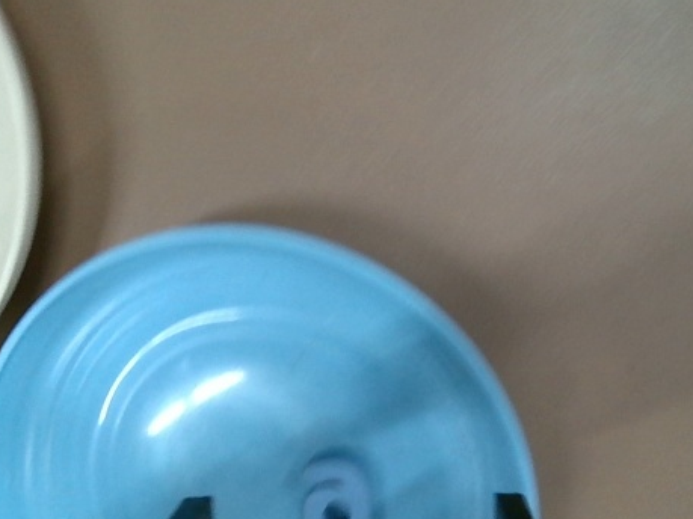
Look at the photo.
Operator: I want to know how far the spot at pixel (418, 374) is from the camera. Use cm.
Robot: Its depth is about 19.5 centimetres.
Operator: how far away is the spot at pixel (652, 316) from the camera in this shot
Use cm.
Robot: About 18.7 centimetres from the camera.
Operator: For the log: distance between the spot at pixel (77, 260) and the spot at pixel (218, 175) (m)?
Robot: Around 0.064 metres, point to point.
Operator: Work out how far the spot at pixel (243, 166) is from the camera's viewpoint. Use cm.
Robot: Its depth is about 20.9 centimetres.
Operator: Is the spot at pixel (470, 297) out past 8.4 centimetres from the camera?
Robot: yes
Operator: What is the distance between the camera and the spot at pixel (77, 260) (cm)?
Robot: 22.5 centimetres from the camera.
